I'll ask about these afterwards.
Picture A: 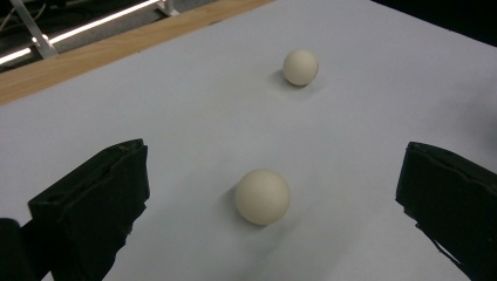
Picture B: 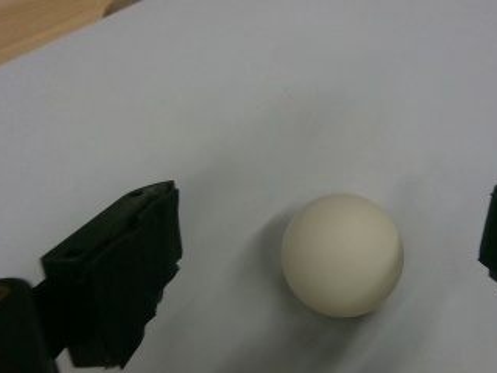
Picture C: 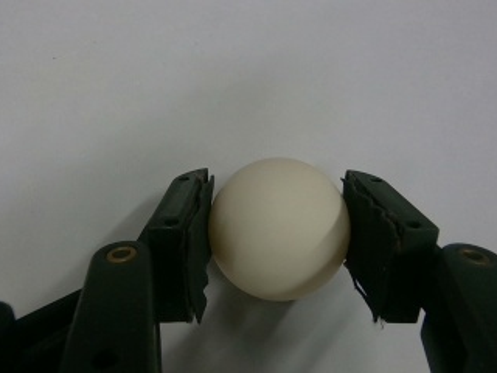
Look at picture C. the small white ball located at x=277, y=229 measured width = 0.033 m
